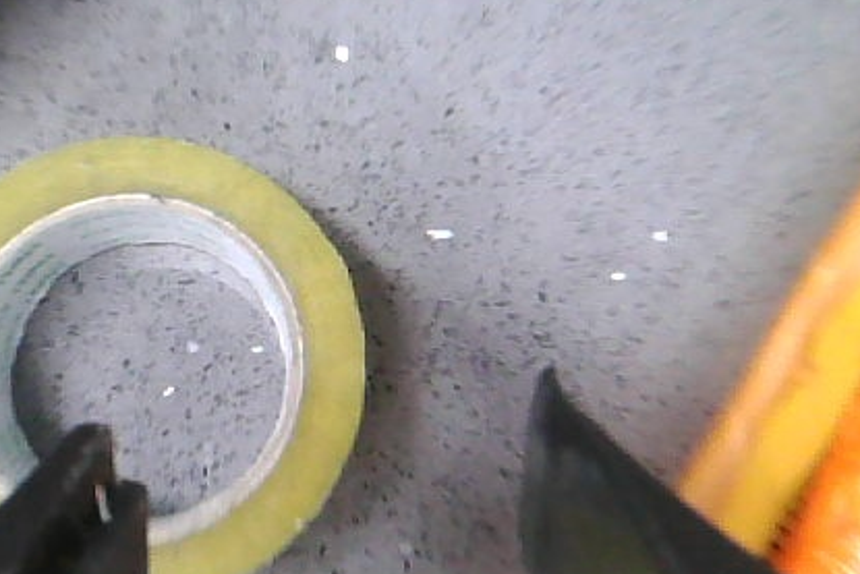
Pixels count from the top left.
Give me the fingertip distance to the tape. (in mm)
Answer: Roughly 145mm
